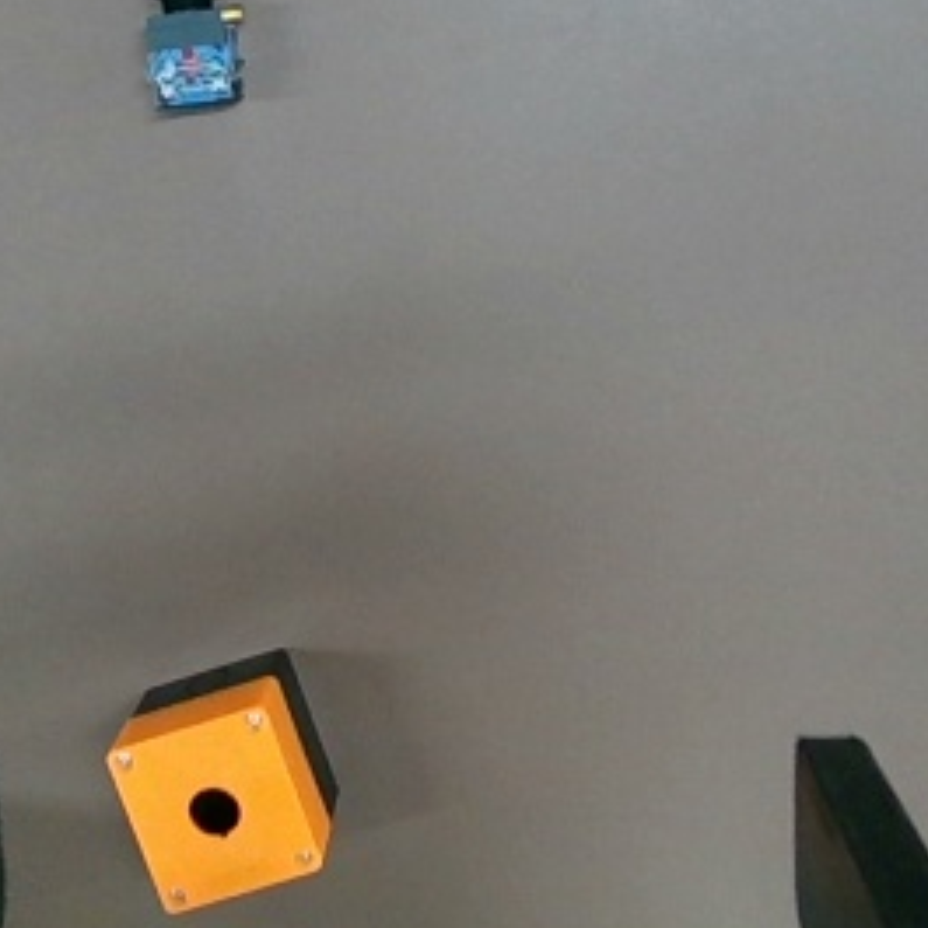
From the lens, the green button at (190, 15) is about 56.1 cm away.
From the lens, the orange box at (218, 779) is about 57.0 cm away.
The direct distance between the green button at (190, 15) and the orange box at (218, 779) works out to 32.0 cm.
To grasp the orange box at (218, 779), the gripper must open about 8.5 cm.
